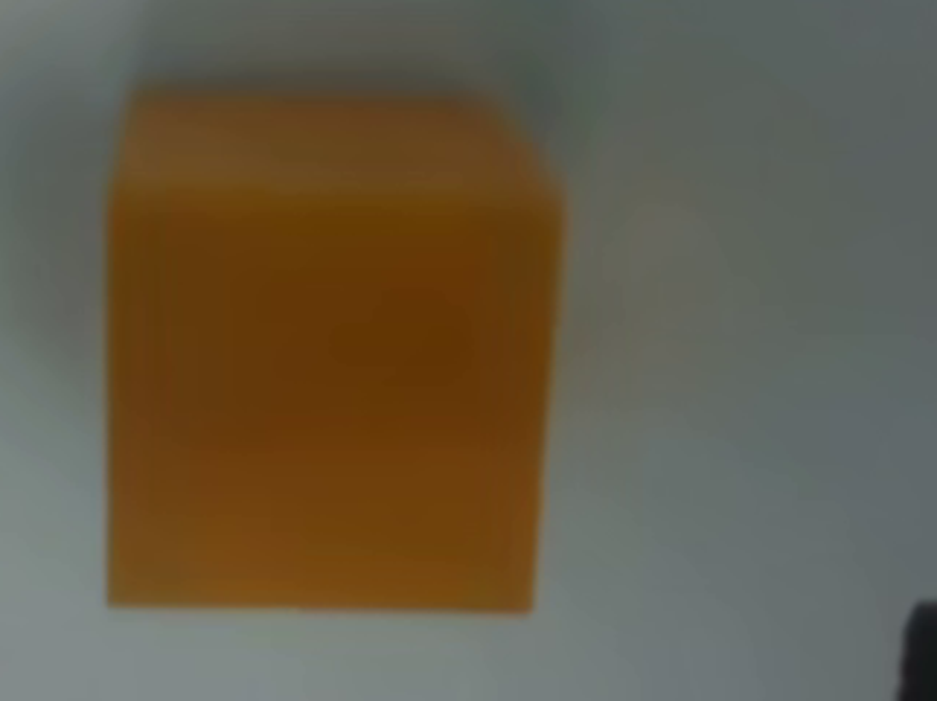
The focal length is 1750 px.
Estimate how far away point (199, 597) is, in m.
0.155
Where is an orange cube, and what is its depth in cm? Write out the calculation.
Position in the image: (333, 266)
Endpoints: (109, 348), (552, 355)
Span in pixels = √((552 - 109)² + (355 - 348)²) = 443 px
True span ≈ 3.8 cm
Distance = focal length × true span / span in pixels = 1750 × 3.8 / 443 = 15.0 cm
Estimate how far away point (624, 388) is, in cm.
19.5
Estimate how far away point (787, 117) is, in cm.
18.8
